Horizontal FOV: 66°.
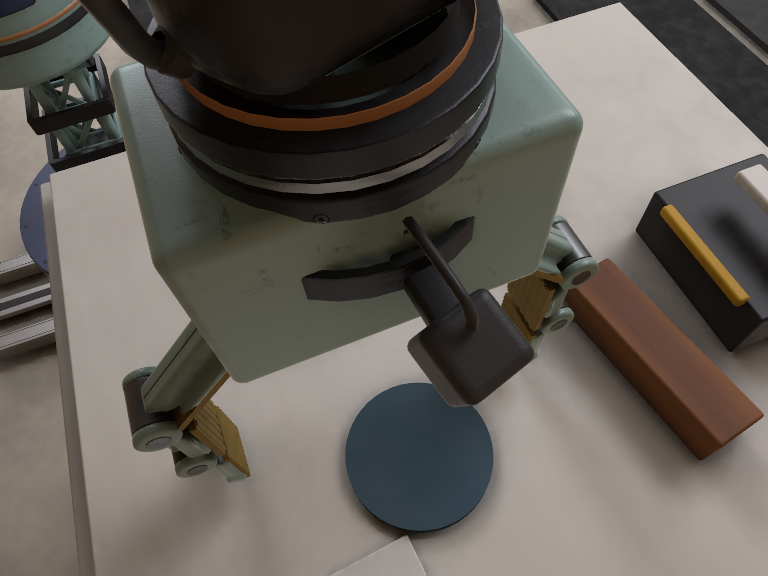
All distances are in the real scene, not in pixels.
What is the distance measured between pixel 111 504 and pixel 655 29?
2.060 meters

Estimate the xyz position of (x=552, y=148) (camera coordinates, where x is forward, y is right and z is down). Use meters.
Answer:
(0.159, 0.045, -0.037)

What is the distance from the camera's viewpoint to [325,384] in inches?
15.57

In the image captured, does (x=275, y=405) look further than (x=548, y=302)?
Yes

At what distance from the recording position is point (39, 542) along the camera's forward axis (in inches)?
47.22

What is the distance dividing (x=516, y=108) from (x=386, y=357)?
0.868ft

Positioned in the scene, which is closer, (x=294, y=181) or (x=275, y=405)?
(x=294, y=181)

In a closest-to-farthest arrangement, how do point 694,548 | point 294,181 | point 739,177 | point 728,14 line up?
point 294,181 < point 694,548 < point 739,177 < point 728,14

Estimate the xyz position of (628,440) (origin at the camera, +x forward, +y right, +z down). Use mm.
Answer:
(366, 151, 94)

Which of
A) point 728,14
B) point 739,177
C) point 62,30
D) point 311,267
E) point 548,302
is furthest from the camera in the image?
point 728,14

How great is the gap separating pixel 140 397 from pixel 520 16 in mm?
2053

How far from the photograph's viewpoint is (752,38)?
185.3cm

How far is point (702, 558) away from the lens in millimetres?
330

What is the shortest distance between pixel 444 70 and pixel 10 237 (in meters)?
1.804

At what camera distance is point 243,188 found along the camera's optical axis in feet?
0.466

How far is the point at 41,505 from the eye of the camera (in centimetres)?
123.7

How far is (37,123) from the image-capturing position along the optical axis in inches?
40.85

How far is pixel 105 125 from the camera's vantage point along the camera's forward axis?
111.6 centimetres

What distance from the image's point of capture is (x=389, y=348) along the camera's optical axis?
1.334 feet

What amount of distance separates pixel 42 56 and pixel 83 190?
53.1 cm

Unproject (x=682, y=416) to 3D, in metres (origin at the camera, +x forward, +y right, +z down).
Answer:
(0.349, 0.175, 0.075)

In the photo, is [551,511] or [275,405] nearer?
[551,511]

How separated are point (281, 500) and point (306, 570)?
42 millimetres
